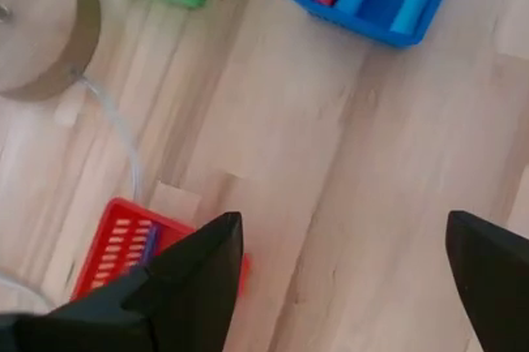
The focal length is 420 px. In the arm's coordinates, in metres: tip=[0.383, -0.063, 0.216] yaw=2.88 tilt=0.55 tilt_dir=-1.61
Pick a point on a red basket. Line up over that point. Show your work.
Red basket: at (125, 249)
Where the gripper would land: (364, 238)
Offset right in the picture ~ -0.183 m
Offset up in the picture ~ -0.009 m
Picture right, in the arm's axes = (cos(yaw), sin(yaw)) = (cos(2.88), sin(2.88)) = (-0.966, 0.259)
Picture up, in the arm's axes = (-sin(yaw), cos(yaw)) = (-0.259, -0.966)
Move = offset right * picture right + offset up * picture up = -0.183 * (-0.966, 0.259) + (-0.009) * (-0.259, -0.966) = (0.179, -0.039) m
New position = tip + move = (0.383, -0.063) + (0.179, -0.039) = (0.562, -0.102) m
Distance to move = sqrt(0.179**2 + (-0.039)**2) = 0.183 m
Lined up to begin with (within 0.02 m)? 0.183 >= 0.02, so no
